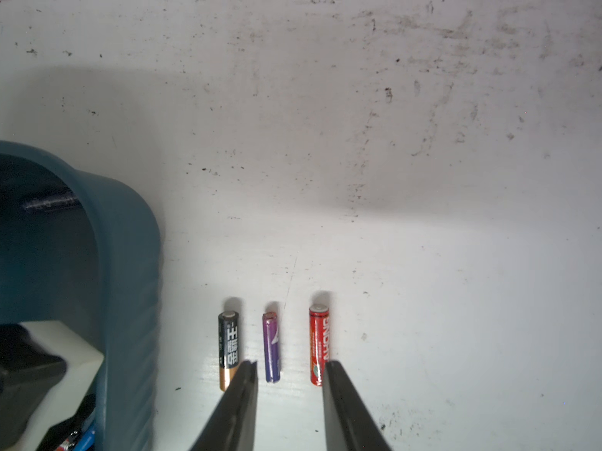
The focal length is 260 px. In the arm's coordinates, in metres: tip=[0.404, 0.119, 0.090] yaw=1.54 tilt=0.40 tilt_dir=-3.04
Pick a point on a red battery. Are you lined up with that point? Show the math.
Red battery: at (318, 341)
Spot straight below the gripper: (292, 298)
Gap right in the image ≈ 0.018 m
Gap up in the image ≈ -0.021 m
Image right, in the arm's axes = (cos(yaw), sin(yaw)) = (cos(1.54), sin(1.54)) = (0.031, 1.000)
Image up, in the arm's axes = (-sin(yaw), cos(yaw)) = (-1.000, 0.031)
Move = gap right × image right + gap up × image up = 0.018 × (0.031, 1.000) + (-0.021) × (-1.000, 0.031) = (0.022, 0.017) m
Target = tip + move = (0.404, 0.119) + (0.022, 0.017) = (0.426, 0.136) m
Length of the move = √(0.022² + 0.017²) = 0.028 m
Lined up (within 0.02 m)? 0.028 ≥ 0.02, so no
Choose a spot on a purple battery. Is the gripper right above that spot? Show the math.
Purple battery: at (270, 345)
Spot straight below the gripper: (292, 298)
Gap right in the image ≈ -0.014 m
Gap up in the image ≈ -0.027 m
Image right, in the arm's axes = (cos(yaw), sin(yaw)) = (cos(1.54), sin(1.54)) = (0.031, 1.000)
Image up, in the arm's axes = (-sin(yaw), cos(yaw)) = (-1.000, 0.031)
Move = gap right × image right + gap up × image up = -0.014 × (0.031, 1.000) + (-0.027) × (-1.000, 0.031) = (0.027, -0.015) m
Target = tip + move = (0.404, 0.119) + (0.027, -0.015) = (0.431, 0.104) m
Length of the move = √(0.027² + (-0.015)²) = 0.031 m
Lined up (within 0.02 m)? 0.031 ≥ 0.02, so no
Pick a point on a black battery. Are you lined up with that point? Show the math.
Black battery: at (228, 345)
Spot straight below the gripper: (292, 298)
Gap right in the image ≈ -0.041 m
Gap up in the image ≈ -0.026 m
Image right, in the arm's axes = (cos(yaw), sin(yaw)) = (cos(1.54), sin(1.54)) = (0.031, 1.000)
Image up, in the arm's axes = (-sin(yaw), cos(yaw)) = (-1.000, 0.031)
Move = gap right × image right + gap up × image up = -0.041 × (0.031, 1.000) + (-0.026) × (-1.000, 0.031) = (0.025, -0.042) m
Target = tip + move = (0.404, 0.119) + (0.025, -0.042) = (0.429, 0.077) m
Length of the move = √(0.025² + (-0.042)²) = 0.049 m
Lined up (within 0.02 m)? 0.049 ≥ 0.02, so no
